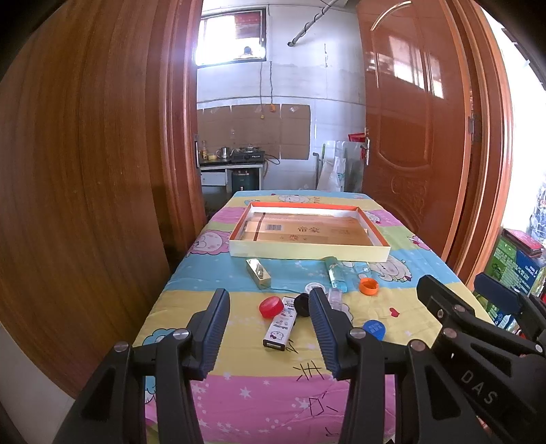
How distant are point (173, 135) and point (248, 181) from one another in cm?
171.8

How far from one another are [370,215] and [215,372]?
0.59 metres

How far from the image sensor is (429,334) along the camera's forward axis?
18.6 centimetres

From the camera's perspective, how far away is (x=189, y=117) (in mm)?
394

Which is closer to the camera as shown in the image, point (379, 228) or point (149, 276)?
point (149, 276)

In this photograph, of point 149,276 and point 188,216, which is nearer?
point 149,276

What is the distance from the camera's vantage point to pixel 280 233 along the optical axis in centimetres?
45.6

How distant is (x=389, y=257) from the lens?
36.9 centimetres

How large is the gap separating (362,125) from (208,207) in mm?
2073

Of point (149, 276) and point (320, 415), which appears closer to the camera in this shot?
point (320, 415)

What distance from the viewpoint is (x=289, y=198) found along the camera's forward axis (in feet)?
2.40

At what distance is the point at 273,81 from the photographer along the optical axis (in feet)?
6.68

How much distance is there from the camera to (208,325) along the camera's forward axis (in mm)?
80

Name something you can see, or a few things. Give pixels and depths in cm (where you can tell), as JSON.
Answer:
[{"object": "red cap", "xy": [271, 307], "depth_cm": 23.6}, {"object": "shallow tray", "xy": [307, 252], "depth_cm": 35.9}, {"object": "blue cap", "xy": [374, 329]}, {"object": "black cap", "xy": [302, 304], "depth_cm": 23.9}, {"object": "white printed box", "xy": [281, 325], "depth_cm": 21.7}, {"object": "clear teal bottle", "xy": [336, 274]}]

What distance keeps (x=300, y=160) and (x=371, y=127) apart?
49.76 inches

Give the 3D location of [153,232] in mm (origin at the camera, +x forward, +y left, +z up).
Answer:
(303, 195, -15)

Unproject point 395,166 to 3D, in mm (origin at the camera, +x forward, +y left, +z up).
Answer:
(908, -621, 294)

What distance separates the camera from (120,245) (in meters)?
0.21
